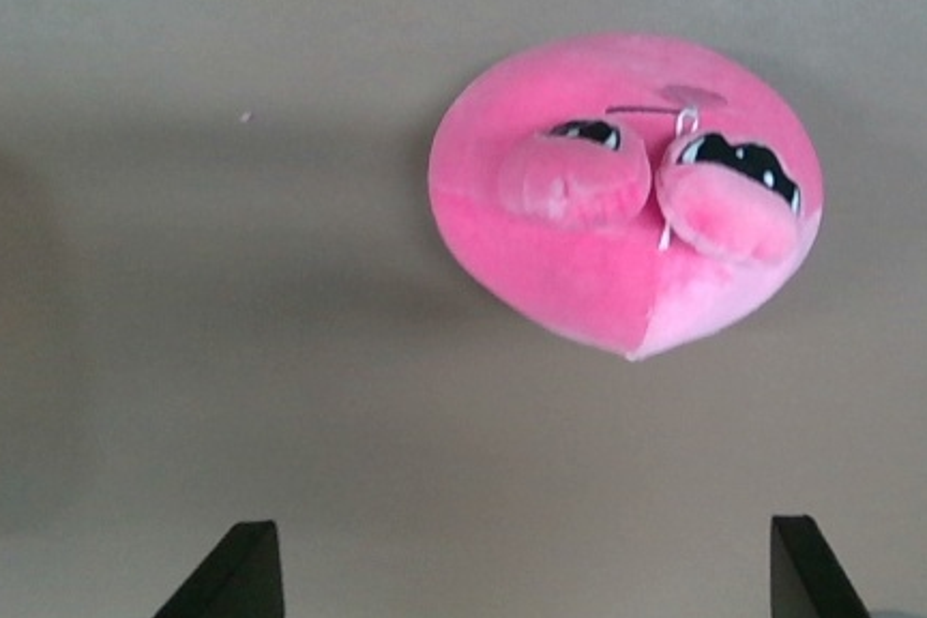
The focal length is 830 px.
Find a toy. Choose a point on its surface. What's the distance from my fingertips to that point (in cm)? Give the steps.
Where the fingertips would meet: at (527, 530), depth ≈ 16.4 cm
Toy: at (627, 181), depth ≈ 28.3 cm
Forward = object depth - fingertip depth = 28.3 - 16.4 = 11.9 cm
Right of the fingertips ≈ 2.6 cm
Down from the fingertips ≈ -7.6 cm
Total distance = √(forward² + right² + down²) = √(11.9² + 2.6² + (-7.6)²) = 14.4 cm
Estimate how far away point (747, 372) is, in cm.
49.8
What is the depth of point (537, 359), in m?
0.501
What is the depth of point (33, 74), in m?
0.472
